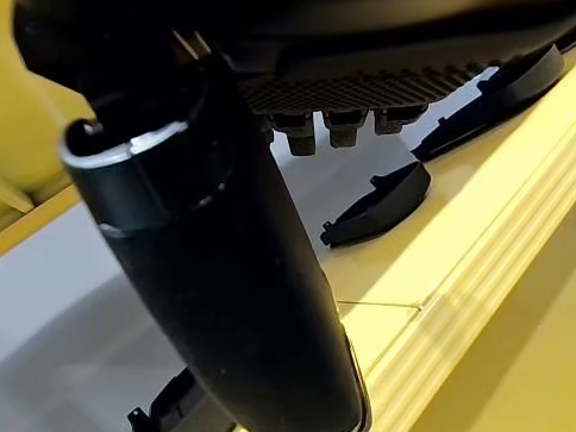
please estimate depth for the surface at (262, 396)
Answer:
The surface at (262, 396) sits about 7.0 cm away.
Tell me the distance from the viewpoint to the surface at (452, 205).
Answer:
Roughly 41.5 cm.
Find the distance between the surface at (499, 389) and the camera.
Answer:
Approximately 62.2 cm.
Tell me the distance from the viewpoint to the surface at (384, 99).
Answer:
7.1 cm.
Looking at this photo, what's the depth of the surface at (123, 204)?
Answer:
Close to 5.4 cm.
